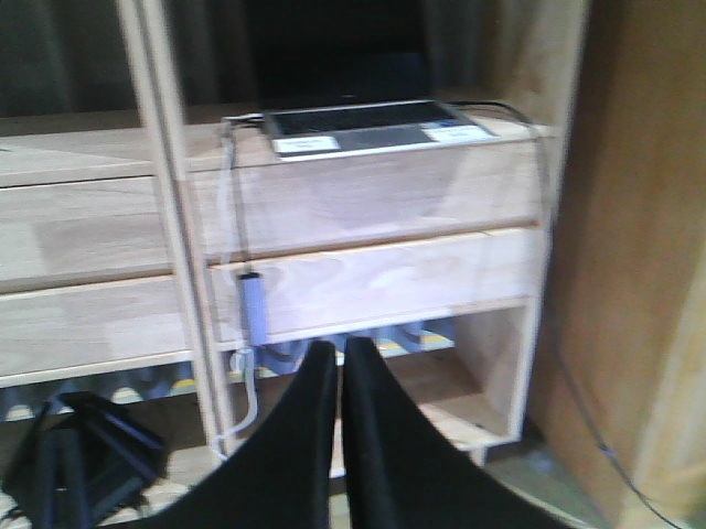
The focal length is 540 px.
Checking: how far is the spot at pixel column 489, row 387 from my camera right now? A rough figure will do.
49 in
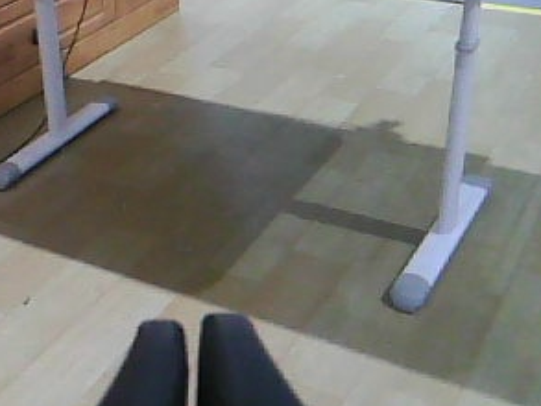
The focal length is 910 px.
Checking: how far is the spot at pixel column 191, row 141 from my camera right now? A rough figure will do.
88 in
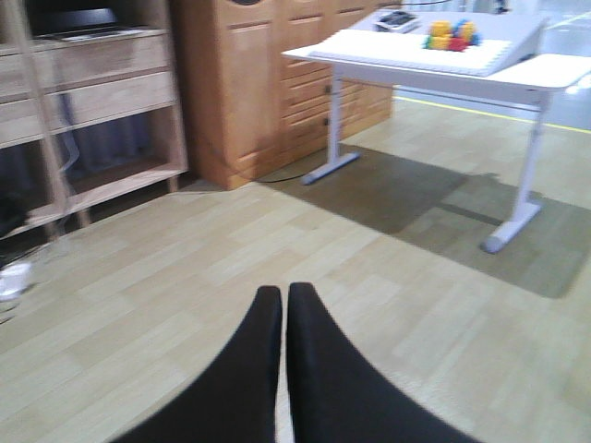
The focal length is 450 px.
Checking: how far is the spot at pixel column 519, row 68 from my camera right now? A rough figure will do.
63 in
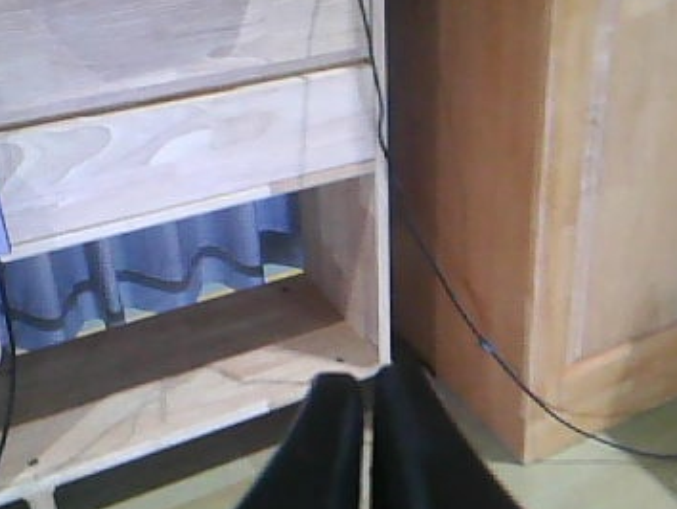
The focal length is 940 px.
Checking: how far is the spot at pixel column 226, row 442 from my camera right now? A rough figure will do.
59 in
